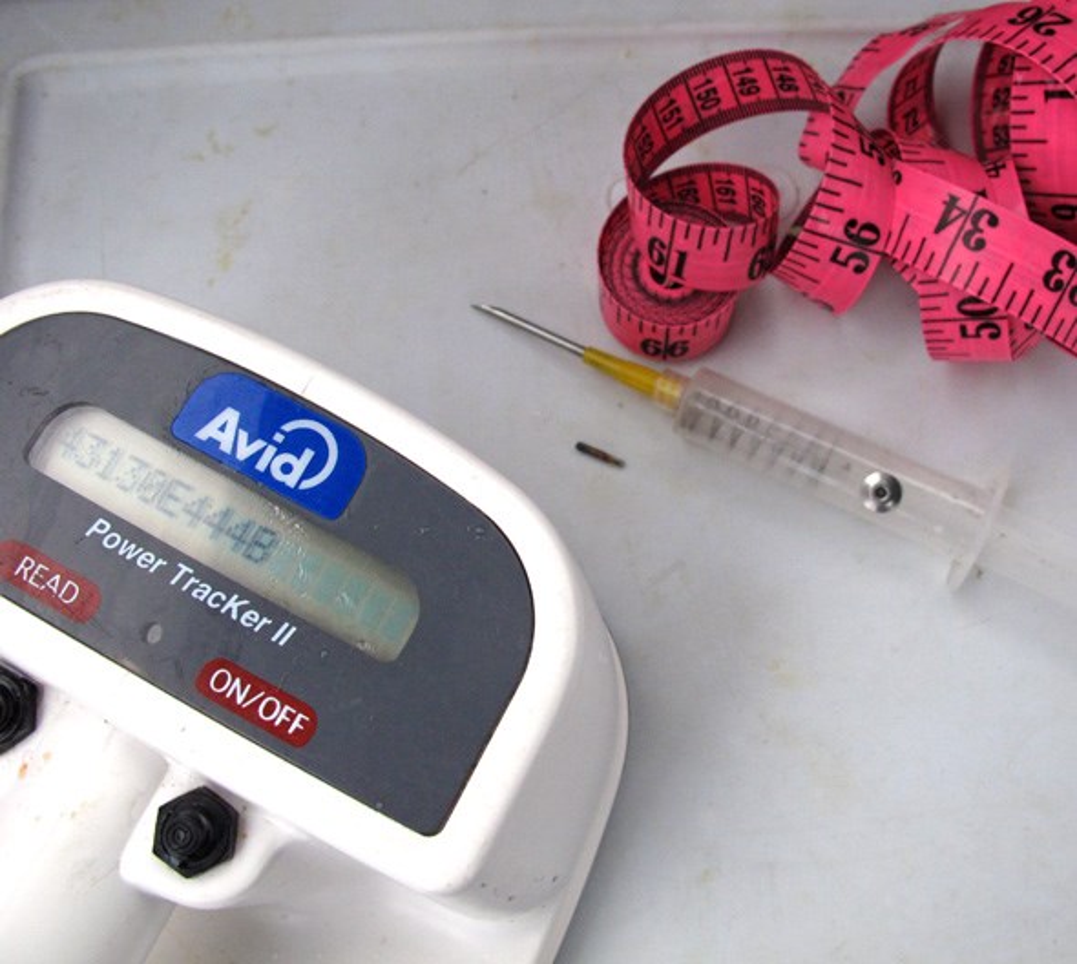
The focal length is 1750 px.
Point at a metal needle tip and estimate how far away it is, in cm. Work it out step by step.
Location: (532, 327)
Edge pixels: (471, 305), (583, 351)
Span in pixels = sqrt((583 - 471)^2 + (351 - 305)^2) = 121 px
Actual span: about 2.8 cm
Distance from the camera = focal length * actual span / span in pixels = 1750 * 2.8 / 121 = 40.5 cm
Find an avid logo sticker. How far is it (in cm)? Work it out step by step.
Location: (274, 442)
Edge pixels: (188, 398), (358, 484)
Span in pixels = sqrt((358 - 188)^2 + (484 - 398)^2) = 191 px
Actual span: about 3.5 cm
Distance from the camera = focal length * actual span / span in pixels = 1750 * 3.5 / 191 = 32.1 cm
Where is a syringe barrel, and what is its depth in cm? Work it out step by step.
Location: (838, 468)
Edge pixels: (681, 395), (984, 534)
Span in pixels = sqrt((984 - 681)^2 + (534 - 395)^2) = 333 px
Actual span: about 7.4 cm
Distance from the camera = focal length * actual span / span in pixels = 1750 * 7.4 / 333 = 38.9 cm
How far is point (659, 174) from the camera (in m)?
0.411
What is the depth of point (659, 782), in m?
0.378
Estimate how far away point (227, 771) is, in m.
0.310
